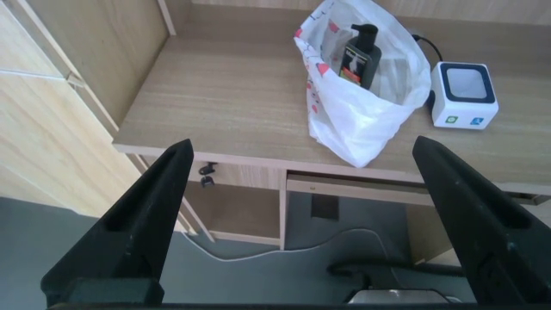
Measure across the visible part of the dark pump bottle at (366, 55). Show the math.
Actual size ≈ 6.4 cm
Opposite edges: (345, 49), (379, 59)
Size in pixels = √((379 − 345)² + (59 − 49)²) = 35 px
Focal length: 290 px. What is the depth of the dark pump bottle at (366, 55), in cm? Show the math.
Distance from the camera = focal length × actual size / size in pixels = 290 × 6.4 / 35 = 53.0 cm
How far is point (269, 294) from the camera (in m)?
1.04
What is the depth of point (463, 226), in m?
0.10
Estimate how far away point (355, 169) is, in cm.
49.1
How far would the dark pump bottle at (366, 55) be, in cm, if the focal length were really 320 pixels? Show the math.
Distance from the camera = focal length × actual size / size in pixels = 320 × 6.4 / 35 = 58.5 cm
